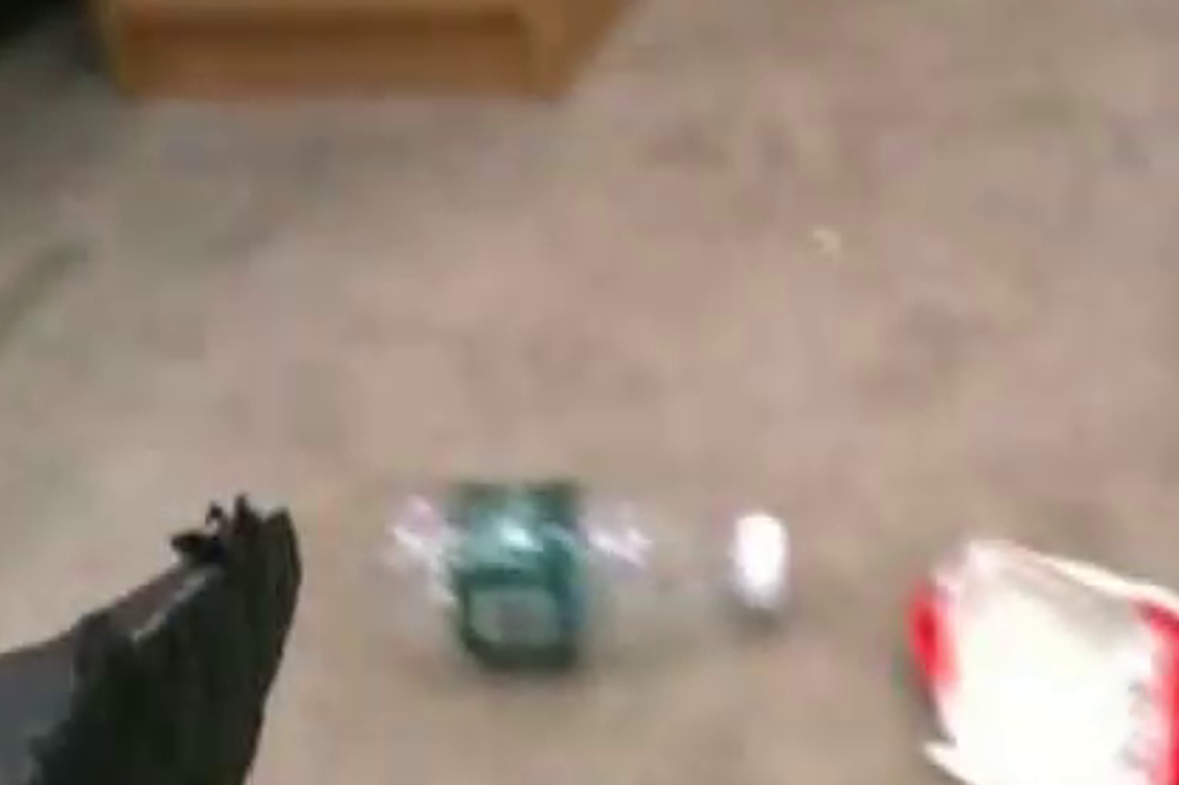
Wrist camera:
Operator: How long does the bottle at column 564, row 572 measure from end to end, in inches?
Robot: 6.9 inches.
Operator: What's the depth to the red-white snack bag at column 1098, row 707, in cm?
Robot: 52.3 centimetres.
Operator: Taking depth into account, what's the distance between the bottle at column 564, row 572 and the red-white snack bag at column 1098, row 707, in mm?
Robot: 229 millimetres.
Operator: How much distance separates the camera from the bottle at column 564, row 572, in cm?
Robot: 59.7 centimetres.
